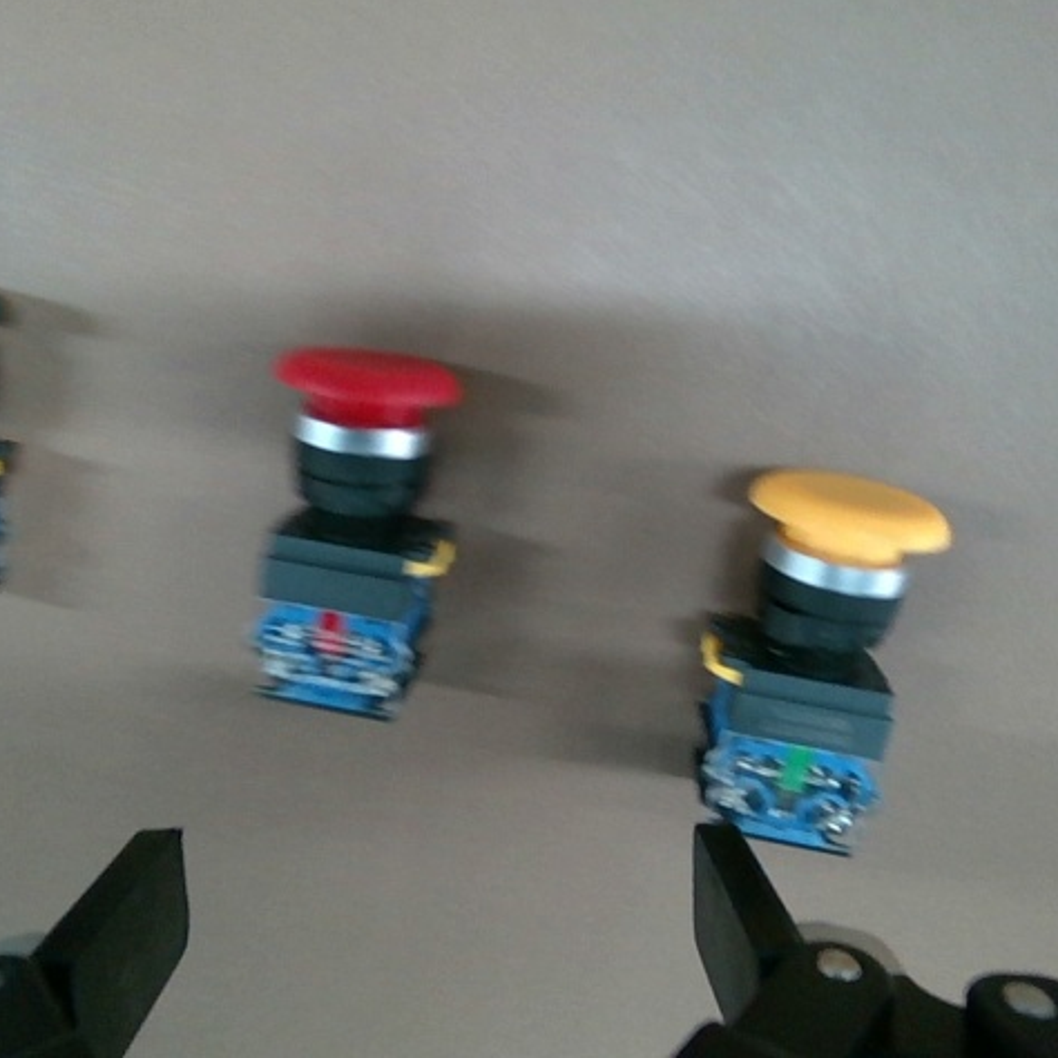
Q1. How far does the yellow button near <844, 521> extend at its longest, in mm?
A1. 40 millimeters

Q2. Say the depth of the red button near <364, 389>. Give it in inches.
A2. 6.9 inches

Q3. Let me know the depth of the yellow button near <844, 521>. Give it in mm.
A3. 174 millimeters

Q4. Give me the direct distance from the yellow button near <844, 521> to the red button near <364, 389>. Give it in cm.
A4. 10.1 centimeters

